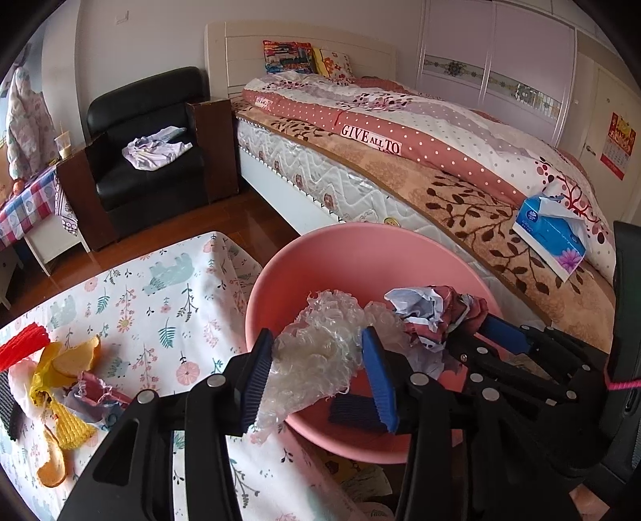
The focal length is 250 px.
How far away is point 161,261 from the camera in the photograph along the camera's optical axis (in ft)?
0.791

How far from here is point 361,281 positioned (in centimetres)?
28.9

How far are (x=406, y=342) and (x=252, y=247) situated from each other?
931 millimetres

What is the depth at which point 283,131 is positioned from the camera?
2.268ft

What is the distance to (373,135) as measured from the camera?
495mm

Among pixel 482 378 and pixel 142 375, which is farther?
pixel 142 375

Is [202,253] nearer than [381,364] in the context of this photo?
No

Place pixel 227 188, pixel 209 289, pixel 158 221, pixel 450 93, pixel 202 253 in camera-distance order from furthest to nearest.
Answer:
pixel 450 93
pixel 227 188
pixel 158 221
pixel 202 253
pixel 209 289

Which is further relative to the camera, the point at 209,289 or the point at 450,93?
the point at 450,93

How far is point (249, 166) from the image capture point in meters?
1.079

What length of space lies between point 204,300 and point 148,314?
66 millimetres

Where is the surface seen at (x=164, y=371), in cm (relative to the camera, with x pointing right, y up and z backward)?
(-13.1, -8.4, -16.8)

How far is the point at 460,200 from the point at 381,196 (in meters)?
0.177

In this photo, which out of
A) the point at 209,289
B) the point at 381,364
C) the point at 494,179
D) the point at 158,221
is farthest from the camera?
the point at 158,221

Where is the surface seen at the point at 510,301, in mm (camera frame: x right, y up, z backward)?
(319, -49, -319)

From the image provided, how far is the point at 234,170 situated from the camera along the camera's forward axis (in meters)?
1.146

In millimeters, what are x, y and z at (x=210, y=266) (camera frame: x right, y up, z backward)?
(-112, 6, -239)

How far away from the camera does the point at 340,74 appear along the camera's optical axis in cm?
141.1

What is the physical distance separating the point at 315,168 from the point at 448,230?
42.0 centimetres

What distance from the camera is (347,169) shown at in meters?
0.554

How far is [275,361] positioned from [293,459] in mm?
81

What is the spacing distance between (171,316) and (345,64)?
2106mm

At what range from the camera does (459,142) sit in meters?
0.380
